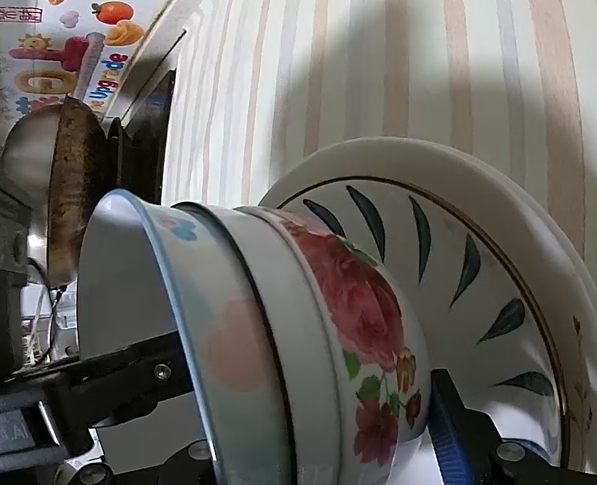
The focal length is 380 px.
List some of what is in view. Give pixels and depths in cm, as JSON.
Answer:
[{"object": "rusty pan", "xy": [71, 181], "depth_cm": 42.4}, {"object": "rose-patterned bowl", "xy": [363, 317], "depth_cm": 9.3}]

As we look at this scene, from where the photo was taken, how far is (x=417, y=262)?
0.127 metres

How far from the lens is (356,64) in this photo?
0.192m

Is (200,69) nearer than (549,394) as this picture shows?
No

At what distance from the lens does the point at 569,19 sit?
0.329ft

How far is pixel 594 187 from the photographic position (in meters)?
0.099

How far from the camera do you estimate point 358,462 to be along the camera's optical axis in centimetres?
8.3

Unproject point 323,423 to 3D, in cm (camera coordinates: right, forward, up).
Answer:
(0.5, 7.7, -3.9)

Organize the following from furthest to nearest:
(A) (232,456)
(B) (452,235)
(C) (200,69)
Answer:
(C) (200,69) → (B) (452,235) → (A) (232,456)

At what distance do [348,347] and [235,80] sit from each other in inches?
11.21

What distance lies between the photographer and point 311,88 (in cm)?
22.2

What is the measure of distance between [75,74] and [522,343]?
2.542 ft

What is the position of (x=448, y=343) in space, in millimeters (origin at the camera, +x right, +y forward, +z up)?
(49, 116, -33)

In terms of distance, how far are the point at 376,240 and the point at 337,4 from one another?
0.163 m

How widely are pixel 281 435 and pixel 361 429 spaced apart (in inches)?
0.85

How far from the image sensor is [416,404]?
97 millimetres

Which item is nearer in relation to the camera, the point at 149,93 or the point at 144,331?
the point at 144,331

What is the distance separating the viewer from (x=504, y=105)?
126 millimetres
